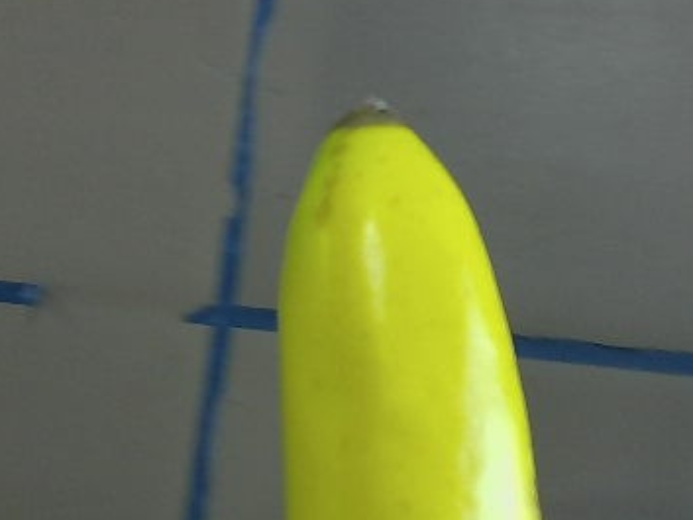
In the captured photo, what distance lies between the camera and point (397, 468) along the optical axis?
0.408 ft

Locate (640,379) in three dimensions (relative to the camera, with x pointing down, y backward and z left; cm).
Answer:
(5.0, -37.6, -12.2)

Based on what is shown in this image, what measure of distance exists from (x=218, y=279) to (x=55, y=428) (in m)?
0.099

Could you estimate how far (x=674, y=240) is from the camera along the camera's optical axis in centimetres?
38.7

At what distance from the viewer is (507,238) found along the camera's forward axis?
39.7cm

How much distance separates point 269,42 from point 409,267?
1.042ft

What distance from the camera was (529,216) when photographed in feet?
1.305

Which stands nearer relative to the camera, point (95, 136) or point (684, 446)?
point (684, 446)

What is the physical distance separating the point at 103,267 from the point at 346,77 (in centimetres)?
14.3

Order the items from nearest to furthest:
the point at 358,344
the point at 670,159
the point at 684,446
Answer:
the point at 358,344 → the point at 684,446 → the point at 670,159

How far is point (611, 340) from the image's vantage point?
381 mm

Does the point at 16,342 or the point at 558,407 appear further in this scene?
the point at 16,342

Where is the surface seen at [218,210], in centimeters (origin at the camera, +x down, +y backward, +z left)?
(-2.2, -41.8, 5.9)

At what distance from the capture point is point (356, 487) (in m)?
0.125

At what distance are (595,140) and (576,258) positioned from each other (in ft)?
0.176

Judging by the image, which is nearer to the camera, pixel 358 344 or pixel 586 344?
pixel 358 344

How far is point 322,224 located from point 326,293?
0.012 m

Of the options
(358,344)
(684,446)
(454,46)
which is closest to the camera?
(358,344)

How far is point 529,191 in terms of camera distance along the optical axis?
1.314 feet

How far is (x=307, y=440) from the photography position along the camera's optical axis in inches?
5.26

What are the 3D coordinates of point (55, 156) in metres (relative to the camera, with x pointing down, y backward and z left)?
(-0.049, -0.435, 0.138)

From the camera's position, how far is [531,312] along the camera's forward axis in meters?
0.388

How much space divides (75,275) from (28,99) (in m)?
0.093
